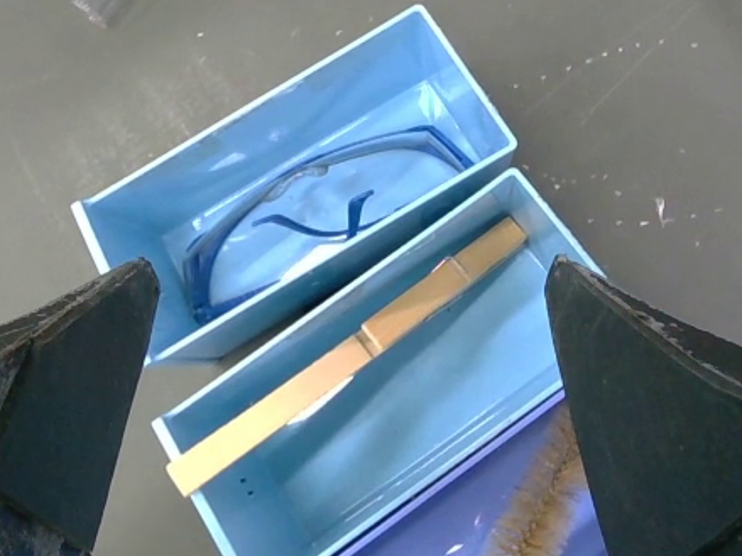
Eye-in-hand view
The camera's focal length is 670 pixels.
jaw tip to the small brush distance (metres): 0.157
